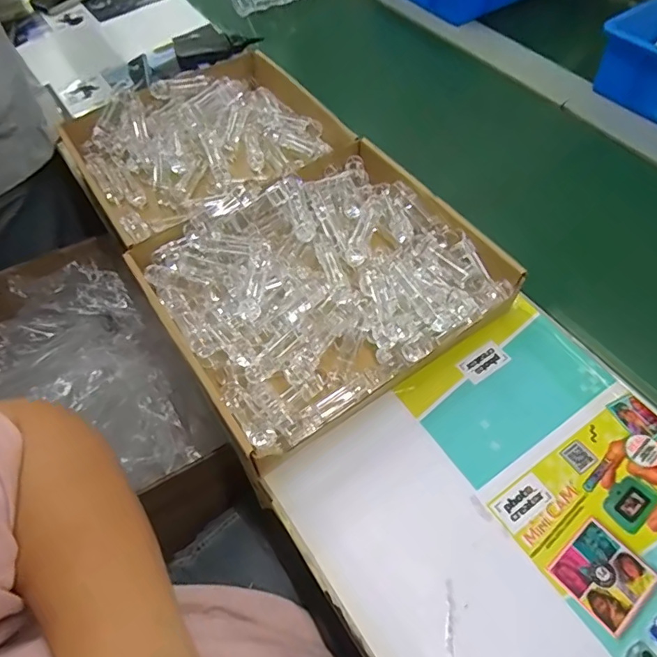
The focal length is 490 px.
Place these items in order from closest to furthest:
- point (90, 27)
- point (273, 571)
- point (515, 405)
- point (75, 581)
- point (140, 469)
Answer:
point (75, 581), point (515, 405), point (273, 571), point (140, 469), point (90, 27)

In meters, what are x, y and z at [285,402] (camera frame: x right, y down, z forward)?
(-0.040, 0.069, 0.457)

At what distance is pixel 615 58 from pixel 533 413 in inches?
21.96

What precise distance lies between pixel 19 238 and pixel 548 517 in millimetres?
955

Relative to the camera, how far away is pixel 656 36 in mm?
749

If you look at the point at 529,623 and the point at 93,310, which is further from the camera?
the point at 93,310

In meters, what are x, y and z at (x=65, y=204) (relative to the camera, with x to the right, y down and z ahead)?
(-0.479, -0.226, 0.894)

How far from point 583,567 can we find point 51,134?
0.85m

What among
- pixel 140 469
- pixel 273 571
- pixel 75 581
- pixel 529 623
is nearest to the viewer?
pixel 75 581

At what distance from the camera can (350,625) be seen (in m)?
0.37

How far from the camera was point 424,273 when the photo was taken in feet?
1.66

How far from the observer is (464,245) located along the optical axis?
20.04 inches

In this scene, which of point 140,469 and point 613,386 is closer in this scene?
point 613,386

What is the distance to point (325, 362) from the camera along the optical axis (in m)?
0.47

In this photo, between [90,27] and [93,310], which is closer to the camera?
[93,310]

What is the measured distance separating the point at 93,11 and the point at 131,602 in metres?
1.08

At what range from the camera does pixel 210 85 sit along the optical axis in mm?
707

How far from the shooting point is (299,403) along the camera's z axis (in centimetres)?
45.6

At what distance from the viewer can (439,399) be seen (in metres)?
0.47

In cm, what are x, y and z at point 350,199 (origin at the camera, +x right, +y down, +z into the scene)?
(2.5, -14.7, 56.1)

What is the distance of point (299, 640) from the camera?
0.47 metres

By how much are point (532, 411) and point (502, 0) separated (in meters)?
0.78

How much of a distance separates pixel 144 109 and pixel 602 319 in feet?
2.87
